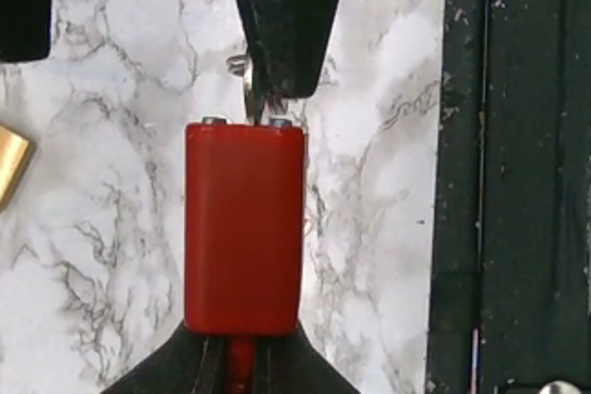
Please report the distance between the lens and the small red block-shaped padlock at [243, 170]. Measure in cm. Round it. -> Its depth is about 10 centimetres.
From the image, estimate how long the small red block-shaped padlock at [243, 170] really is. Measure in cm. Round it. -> It measures roughly 3 centimetres.
